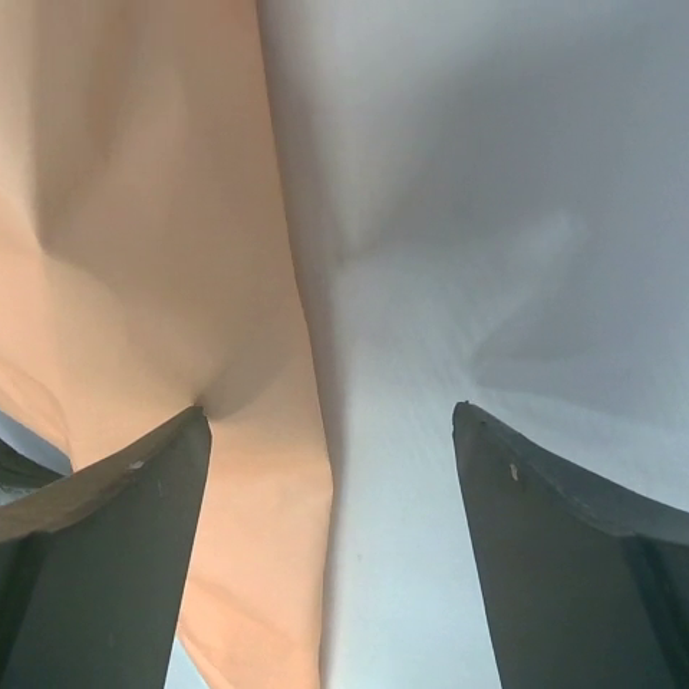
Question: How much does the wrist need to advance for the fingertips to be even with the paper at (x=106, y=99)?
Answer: Looks like 4.9 cm.

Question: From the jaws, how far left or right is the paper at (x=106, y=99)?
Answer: Maybe 5.3 cm to the left.

